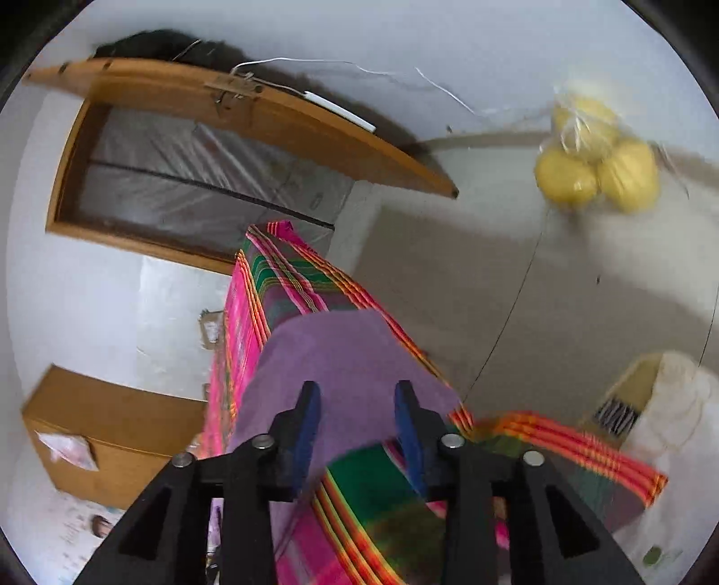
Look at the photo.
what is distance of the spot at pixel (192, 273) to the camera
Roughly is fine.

Around 137 cm

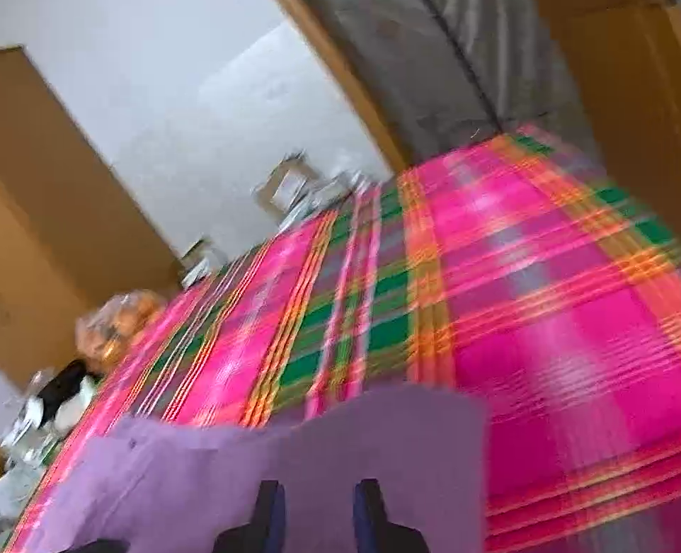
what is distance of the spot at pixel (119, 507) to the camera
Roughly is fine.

Around 25 cm

